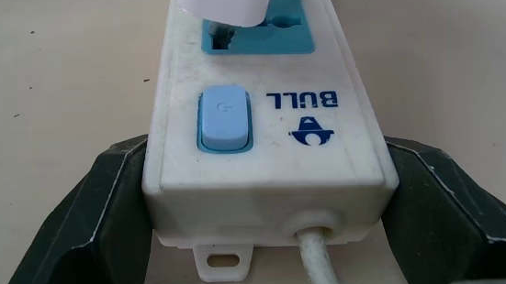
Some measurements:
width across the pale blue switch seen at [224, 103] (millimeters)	11
